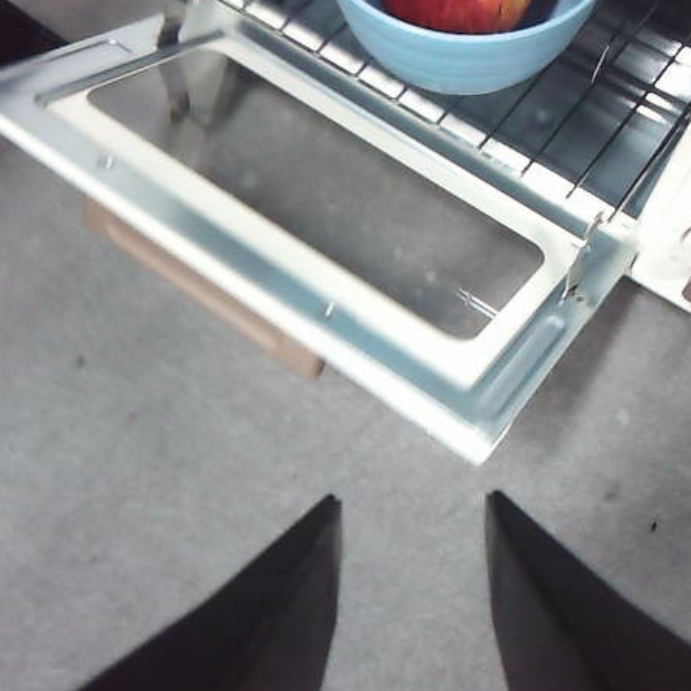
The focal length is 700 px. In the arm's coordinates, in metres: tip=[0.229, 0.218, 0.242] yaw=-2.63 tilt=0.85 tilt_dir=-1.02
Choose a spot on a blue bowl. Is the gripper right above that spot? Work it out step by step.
Blue bowl: pixel (460, 56)
Going straight down, the gripper lands at: (429, 639)
Gap right in the image ≈ 0.014 m
Gap up in the image ≈ 0.190 m
Image right, in the arm's axes = (cos(yaw), sin(yaw)) = (cos(-2.63), sin(-2.63)) = (-0.872, -0.490)
Image up, in the arm's axes = (-sin(yaw), cos(yaw)) = (0.490, -0.872)
Move = gap right × image right + gap up × image up = 0.014 × (-0.872, -0.490) + 0.190 × (0.490, -0.872) = (0.081, -0.173) m
New position = tip + move = (0.229, 0.218) + (0.081, -0.173) = (0.310, 0.045) m
Length of the move = √(0.081² + (-0.173)²) = 0.191 m
Lined up (within 0.02 m)? 0.191 ≥ 0.02, so no
